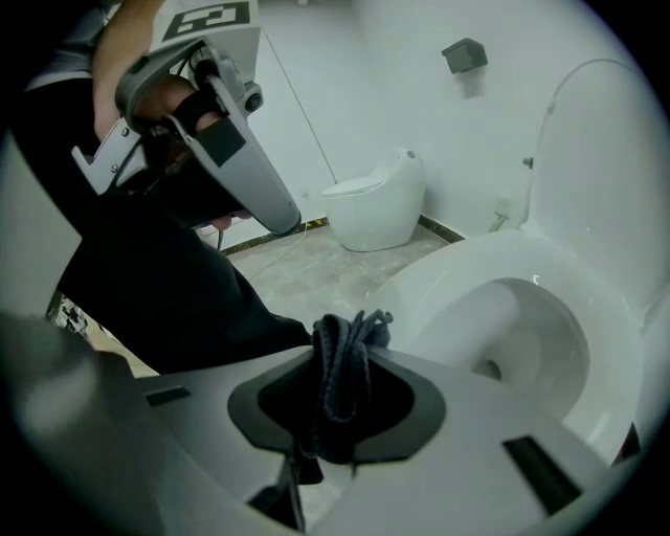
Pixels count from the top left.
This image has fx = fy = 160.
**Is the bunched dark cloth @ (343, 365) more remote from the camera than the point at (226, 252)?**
no

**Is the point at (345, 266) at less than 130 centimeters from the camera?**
yes

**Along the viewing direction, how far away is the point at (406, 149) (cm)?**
72.8 centimeters

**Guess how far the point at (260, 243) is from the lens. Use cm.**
170.1 centimeters

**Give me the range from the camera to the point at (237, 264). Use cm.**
144.5 centimeters

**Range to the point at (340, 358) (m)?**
0.089 meters

